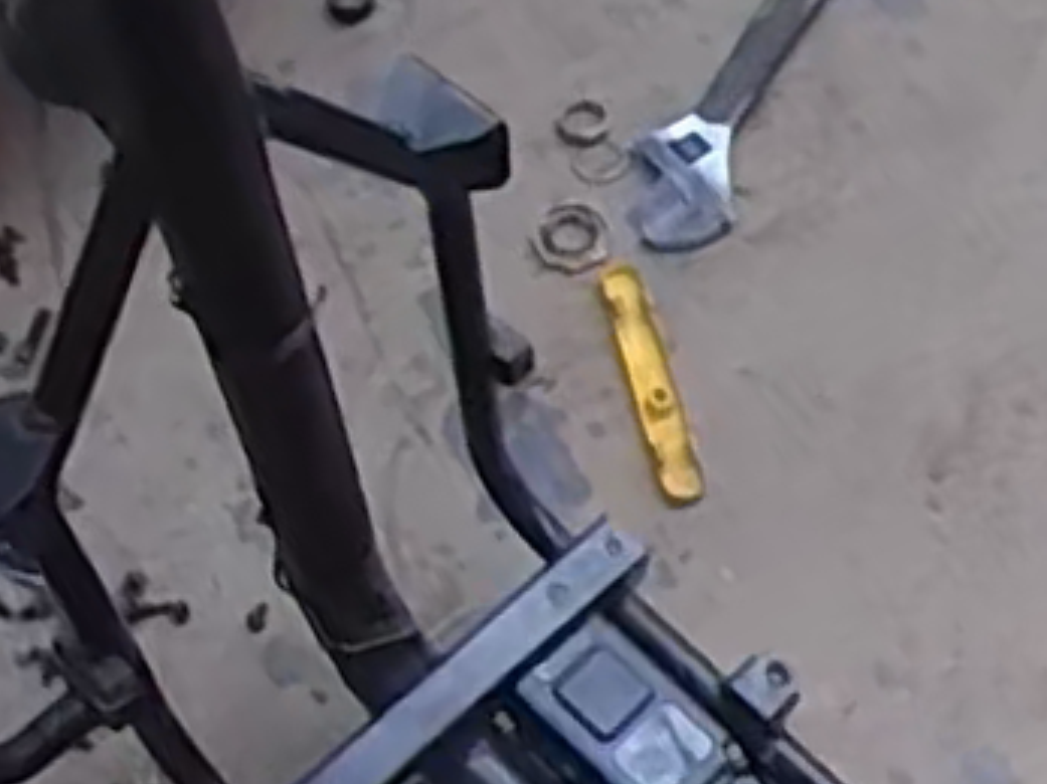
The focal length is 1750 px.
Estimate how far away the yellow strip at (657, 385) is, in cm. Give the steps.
Edge pixels: (614, 262), (687, 504)
Physical size: about 13.7 cm
Size in the image = sqrt((687 - 614)^2 + (504 - 262)^2) = 253 px
Depth = focal length * physical size / size in the image = 1750 * 13.7 / 253 = 94.8 cm
